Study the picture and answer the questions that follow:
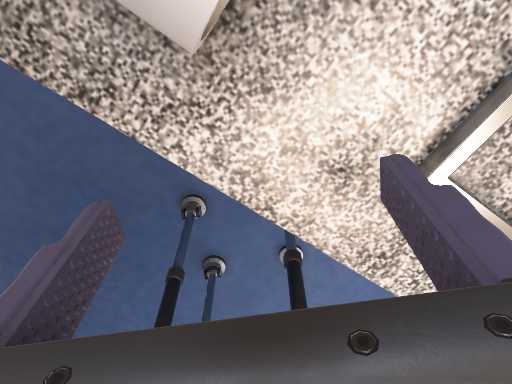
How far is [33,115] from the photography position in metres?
1.181

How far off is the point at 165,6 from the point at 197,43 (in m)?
0.025

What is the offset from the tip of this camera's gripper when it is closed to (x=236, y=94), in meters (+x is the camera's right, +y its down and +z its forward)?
(-0.009, -0.071, 0.100)

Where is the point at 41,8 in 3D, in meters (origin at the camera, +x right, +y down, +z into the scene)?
(-0.134, -0.115, 0.227)

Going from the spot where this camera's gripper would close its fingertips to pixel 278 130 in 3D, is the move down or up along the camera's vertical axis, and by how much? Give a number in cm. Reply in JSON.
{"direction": "up", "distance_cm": 4.8}

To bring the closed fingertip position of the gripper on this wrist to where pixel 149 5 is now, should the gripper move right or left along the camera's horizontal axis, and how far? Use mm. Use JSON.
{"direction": "left", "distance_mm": 45}

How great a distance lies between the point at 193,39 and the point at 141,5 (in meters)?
0.027

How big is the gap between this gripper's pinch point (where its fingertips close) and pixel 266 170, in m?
0.129

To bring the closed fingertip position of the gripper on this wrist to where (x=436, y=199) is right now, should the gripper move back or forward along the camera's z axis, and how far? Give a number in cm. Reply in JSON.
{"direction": "back", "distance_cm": 4.4}

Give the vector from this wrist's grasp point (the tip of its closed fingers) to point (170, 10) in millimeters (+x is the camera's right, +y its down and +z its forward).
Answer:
(-34, -85, 11)

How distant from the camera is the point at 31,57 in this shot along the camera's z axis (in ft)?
0.789

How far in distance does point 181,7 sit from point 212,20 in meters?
0.058

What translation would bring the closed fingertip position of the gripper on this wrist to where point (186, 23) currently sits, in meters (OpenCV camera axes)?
(-0.028, -0.081, 0.014)

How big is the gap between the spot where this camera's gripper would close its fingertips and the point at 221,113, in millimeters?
123

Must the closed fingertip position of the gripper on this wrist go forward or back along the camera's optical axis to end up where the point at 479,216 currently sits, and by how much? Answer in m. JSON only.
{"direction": "back", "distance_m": 0.053}

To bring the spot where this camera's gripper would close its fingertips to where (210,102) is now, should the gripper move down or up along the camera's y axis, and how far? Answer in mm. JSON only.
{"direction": "up", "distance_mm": 66}

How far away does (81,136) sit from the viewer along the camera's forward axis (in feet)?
3.987

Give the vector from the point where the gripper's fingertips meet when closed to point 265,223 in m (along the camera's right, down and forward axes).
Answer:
(0.040, 0.116, 1.227)

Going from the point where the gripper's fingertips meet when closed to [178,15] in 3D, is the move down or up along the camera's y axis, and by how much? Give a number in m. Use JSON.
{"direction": "up", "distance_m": 0.083}

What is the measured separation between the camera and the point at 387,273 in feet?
1.075
